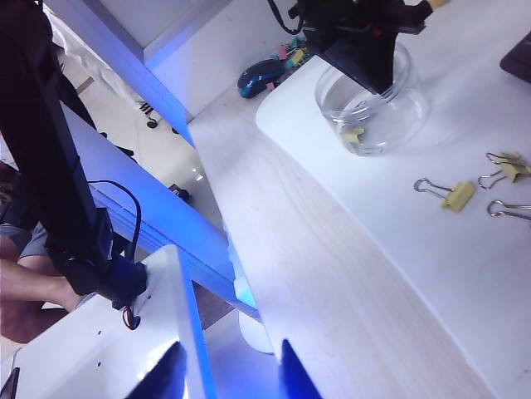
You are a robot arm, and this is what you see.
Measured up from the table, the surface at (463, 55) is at 0.07 metres.
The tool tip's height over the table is 0.28 metres.
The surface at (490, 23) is 0.07 metres above the table.
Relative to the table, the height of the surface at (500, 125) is 0.07 metres.
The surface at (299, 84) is 0.06 metres above the table.
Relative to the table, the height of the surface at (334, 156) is 0.06 metres.
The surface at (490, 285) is 0.06 metres above the table.
